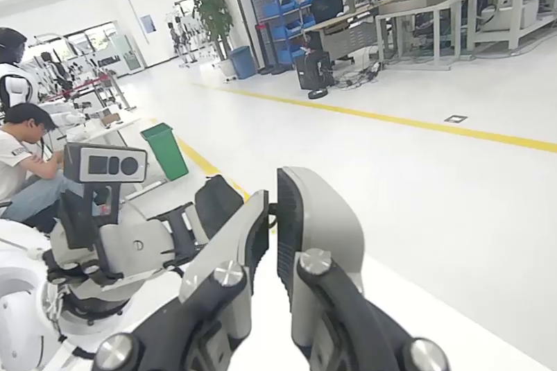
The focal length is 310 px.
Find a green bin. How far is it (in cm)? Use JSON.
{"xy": [159, 136], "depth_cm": 274.5}
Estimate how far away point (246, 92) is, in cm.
506.5
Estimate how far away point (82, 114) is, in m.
2.594
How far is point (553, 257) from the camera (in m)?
1.238
